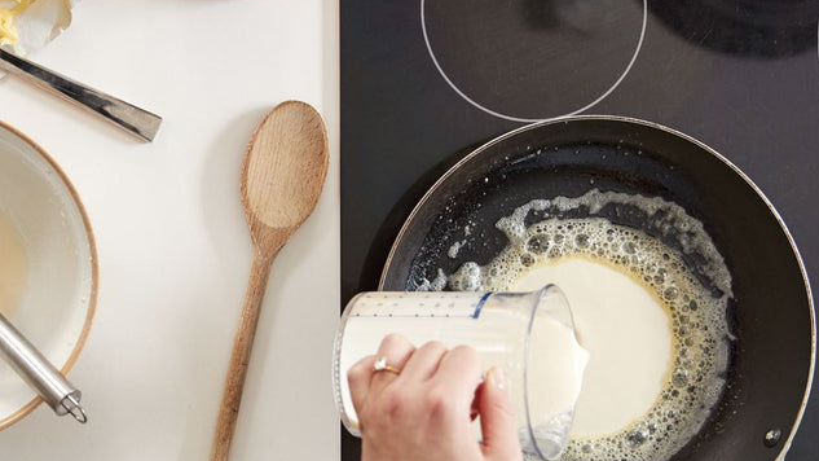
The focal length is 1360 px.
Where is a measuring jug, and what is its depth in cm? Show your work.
Location: (497, 342)
Edges: (342, 316), (580, 373)
Size in pixels = √((580 - 342)² + (373 - 316)²) = 245 px
Real size ≈ 14.1 cm
Distance from the camera = focal length × real size / size in pixels = 1360 × 14.1 / 245 = 78.3 cm
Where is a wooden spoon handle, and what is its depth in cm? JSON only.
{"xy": [227, 433], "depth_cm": 88.0}
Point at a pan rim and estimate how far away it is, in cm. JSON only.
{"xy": [805, 285], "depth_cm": 87.2}
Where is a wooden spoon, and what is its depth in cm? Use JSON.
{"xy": [271, 225], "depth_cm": 89.2}
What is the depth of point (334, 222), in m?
0.910
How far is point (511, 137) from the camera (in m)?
0.886
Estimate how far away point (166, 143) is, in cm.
91.0
